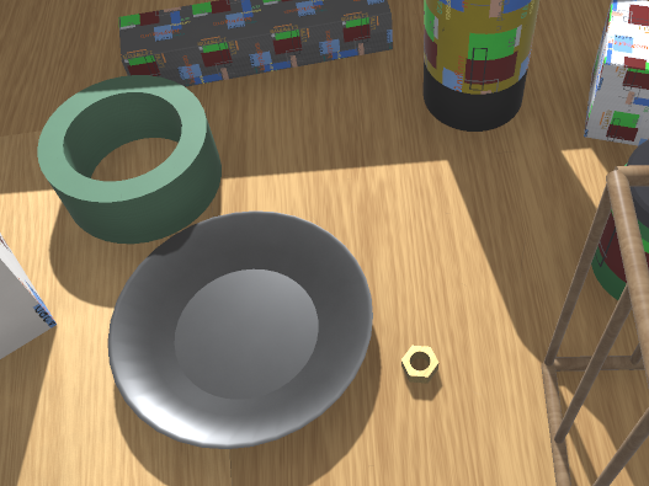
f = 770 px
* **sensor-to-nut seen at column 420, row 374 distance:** 447 millimetres.
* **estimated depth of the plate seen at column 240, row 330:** 480 millimetres.
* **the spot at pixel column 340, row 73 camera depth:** 598 millimetres.
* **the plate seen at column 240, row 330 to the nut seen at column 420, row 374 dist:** 114 millimetres.
